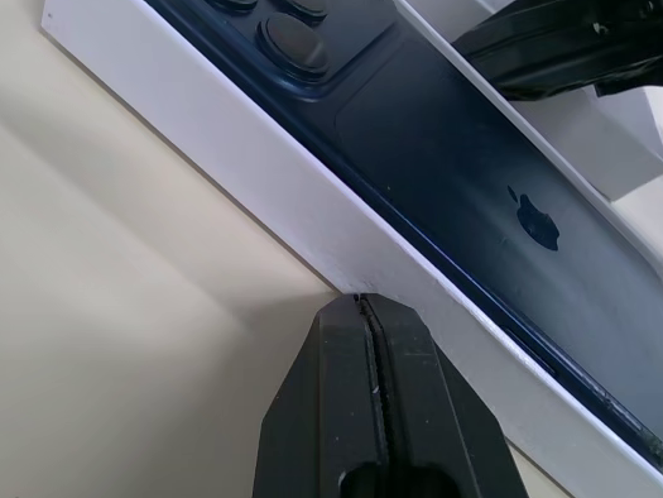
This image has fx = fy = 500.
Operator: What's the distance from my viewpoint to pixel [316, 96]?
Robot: 3.9 inches or so.
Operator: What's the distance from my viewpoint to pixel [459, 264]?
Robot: 3.7 inches or so.
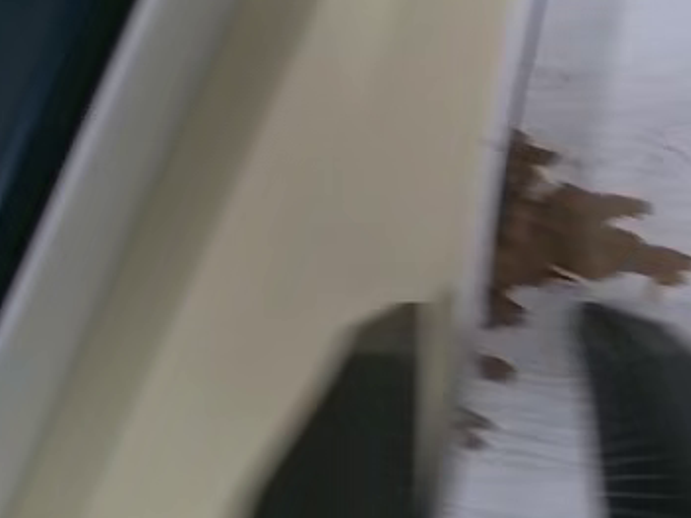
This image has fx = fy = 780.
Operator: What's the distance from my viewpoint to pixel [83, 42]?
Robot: 4.1 inches or so.
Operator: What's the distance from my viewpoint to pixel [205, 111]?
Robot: 4.9 inches or so.
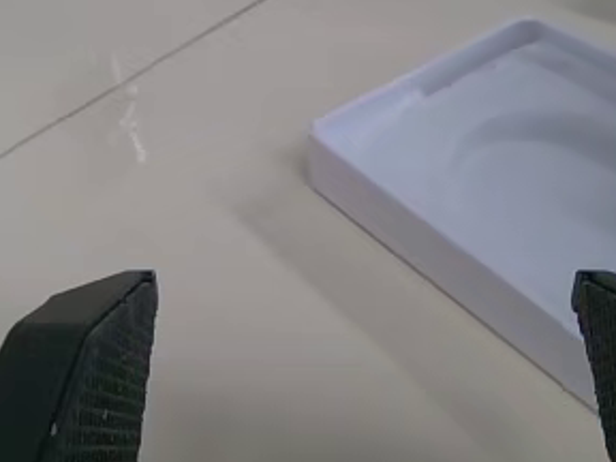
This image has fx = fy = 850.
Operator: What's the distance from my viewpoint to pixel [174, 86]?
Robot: 11.3 inches or so.
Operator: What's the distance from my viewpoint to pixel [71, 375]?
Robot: 2.8 inches or so.
